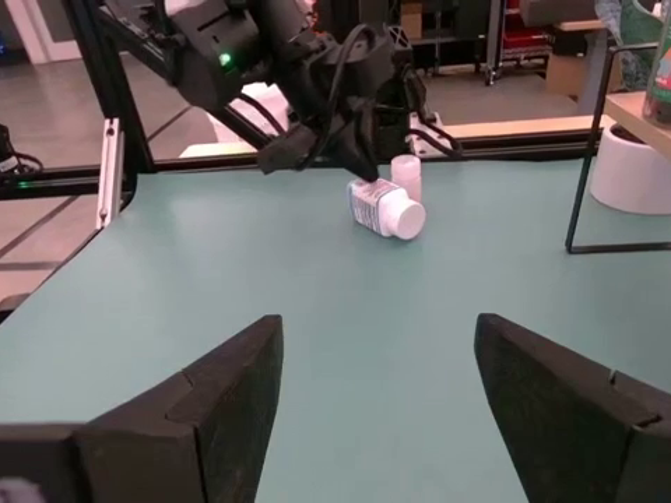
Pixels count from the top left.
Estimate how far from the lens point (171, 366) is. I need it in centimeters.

Approx. 34.8 cm.

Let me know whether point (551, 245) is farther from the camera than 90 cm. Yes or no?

No.

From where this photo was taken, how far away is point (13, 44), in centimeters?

Approx. 497.7 cm.

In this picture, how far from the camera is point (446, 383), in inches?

Approx. 12.3 in.

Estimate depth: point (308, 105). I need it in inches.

Approx. 15.4 in.

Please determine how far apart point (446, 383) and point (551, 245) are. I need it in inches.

Approx. 8.1 in.

